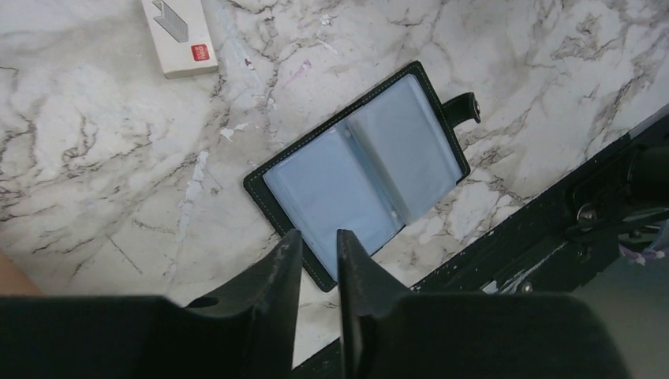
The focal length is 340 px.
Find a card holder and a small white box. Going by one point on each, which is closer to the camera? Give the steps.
Card holder: at (368, 171), depth: about 24.8 cm
Small white box: at (175, 16), depth: about 18.4 cm
Depths: 18.4 < 24.8
Answer: small white box
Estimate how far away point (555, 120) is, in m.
0.32
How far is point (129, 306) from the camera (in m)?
0.03
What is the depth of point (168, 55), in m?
0.19
